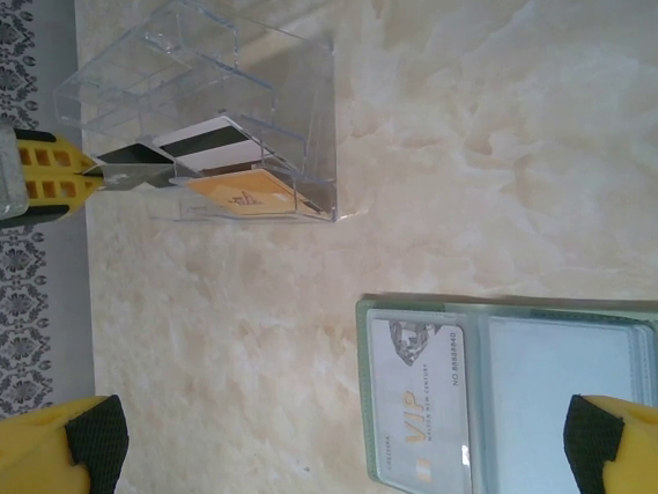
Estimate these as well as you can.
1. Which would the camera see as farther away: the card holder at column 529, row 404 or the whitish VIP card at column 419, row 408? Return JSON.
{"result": "whitish VIP card"}
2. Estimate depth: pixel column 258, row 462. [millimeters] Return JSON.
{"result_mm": 350}
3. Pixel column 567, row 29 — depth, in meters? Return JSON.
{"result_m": 0.176}
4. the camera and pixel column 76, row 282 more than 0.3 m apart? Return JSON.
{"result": true}
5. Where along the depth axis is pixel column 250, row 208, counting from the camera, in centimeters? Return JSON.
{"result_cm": 30.7}
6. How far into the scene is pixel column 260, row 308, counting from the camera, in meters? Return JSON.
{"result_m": 0.336}
